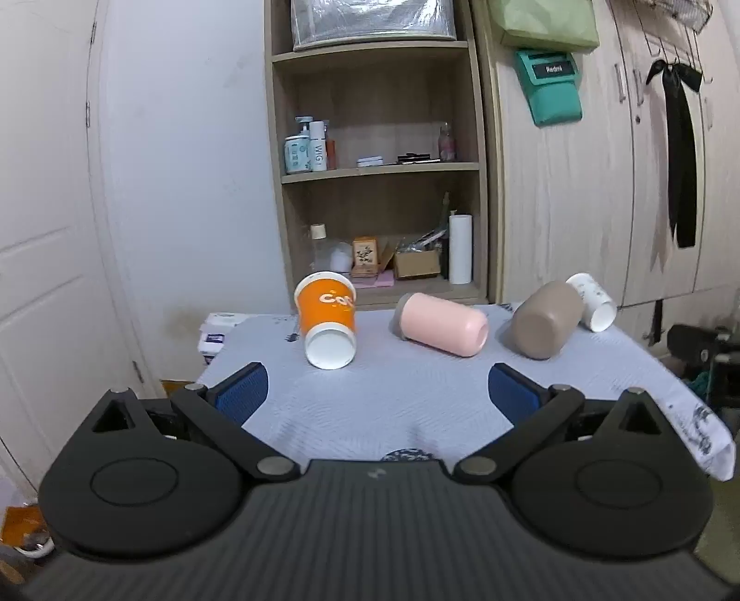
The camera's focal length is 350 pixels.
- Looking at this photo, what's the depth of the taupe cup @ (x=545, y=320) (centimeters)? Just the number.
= 34.1
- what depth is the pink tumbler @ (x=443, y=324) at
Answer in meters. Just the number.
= 0.389
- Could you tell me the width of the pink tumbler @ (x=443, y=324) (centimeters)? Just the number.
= 5.6
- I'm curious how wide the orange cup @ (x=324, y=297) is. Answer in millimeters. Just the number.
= 67
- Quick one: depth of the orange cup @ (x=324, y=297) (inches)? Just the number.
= 16.2
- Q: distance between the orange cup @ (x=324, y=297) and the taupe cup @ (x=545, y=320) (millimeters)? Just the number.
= 256
